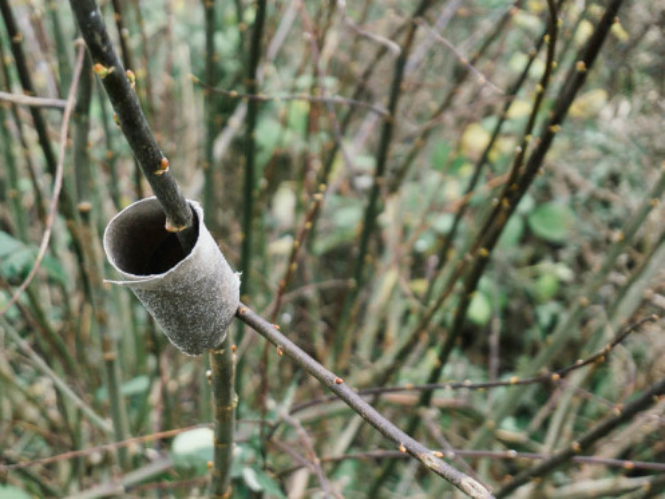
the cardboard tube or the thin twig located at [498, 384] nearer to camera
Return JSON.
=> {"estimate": "cardboard tube"}
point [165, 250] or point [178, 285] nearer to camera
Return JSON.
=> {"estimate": "point [178, 285]"}
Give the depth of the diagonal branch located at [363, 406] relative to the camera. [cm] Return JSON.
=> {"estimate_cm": 34.6}
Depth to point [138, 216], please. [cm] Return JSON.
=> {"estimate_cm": 34.9}
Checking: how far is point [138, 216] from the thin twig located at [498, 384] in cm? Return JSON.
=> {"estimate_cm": 26.4}
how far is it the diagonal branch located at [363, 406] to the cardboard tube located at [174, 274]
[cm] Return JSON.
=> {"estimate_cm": 10.8}
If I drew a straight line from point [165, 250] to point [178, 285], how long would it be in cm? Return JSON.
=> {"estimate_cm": 5.5}
